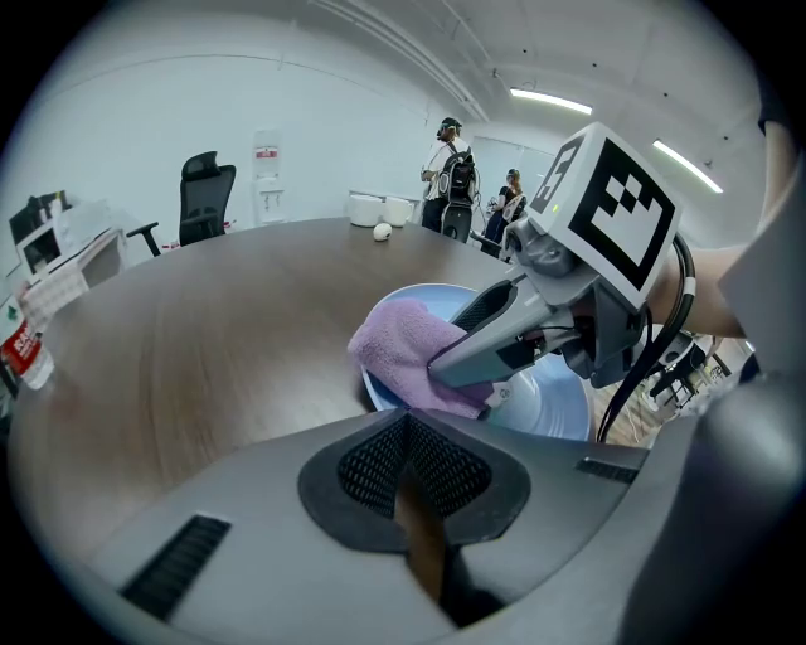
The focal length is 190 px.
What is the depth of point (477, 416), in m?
0.146
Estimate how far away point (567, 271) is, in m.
0.078
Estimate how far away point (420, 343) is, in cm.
14.1
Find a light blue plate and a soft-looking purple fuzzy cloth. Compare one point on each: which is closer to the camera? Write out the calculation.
Light blue plate: pixel (547, 403), depth ≈ 16.7 cm
Soft-looking purple fuzzy cloth: pixel (401, 336), depth ≈ 13.8 cm
Depths: 13.8 < 16.7
Closer to the camera: soft-looking purple fuzzy cloth
